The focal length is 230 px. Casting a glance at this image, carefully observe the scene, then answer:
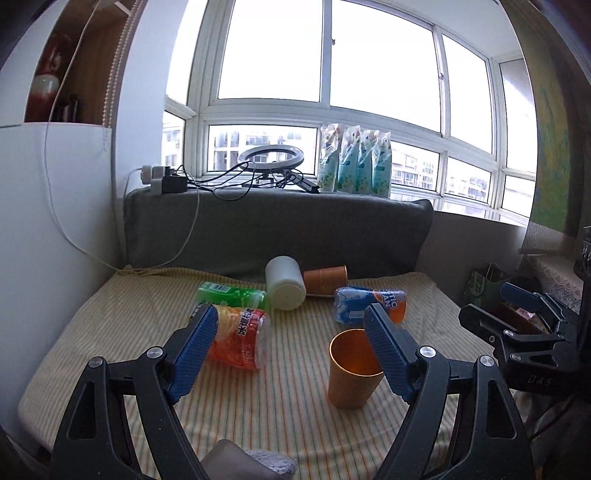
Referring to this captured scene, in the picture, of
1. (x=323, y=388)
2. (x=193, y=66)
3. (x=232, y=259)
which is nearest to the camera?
(x=323, y=388)

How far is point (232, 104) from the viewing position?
1.058 metres

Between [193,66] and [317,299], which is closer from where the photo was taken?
[317,299]

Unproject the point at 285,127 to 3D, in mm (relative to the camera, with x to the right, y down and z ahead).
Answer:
(-34, -678, 1183)

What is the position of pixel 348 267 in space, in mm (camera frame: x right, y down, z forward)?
(146, 57, 573)

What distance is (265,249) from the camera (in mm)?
533

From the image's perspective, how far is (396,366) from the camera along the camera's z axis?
7.3 cm

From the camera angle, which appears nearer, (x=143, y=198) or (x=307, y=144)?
(x=143, y=198)

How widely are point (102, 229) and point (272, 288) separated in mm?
470

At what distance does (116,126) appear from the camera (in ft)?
1.342

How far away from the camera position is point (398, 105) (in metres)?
1.156

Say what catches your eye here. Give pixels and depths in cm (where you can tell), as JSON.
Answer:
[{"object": "orange cup", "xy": [351, 373]}, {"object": "grey cushion", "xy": [277, 229], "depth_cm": 52.5}, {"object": "red-orange bottle", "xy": [240, 338], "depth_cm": 24.3}, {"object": "white jar", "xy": [285, 282], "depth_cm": 38.7}, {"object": "green bottle", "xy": [231, 294], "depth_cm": 35.0}, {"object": "blue-orange bottle", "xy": [366, 301]}]

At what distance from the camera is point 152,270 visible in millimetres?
496

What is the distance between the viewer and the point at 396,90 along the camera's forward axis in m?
1.114

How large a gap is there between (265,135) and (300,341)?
3.844 feet

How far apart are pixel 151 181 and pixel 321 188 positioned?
1.624 feet

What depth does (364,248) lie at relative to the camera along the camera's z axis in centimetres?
56.3

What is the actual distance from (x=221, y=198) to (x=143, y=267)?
288 mm
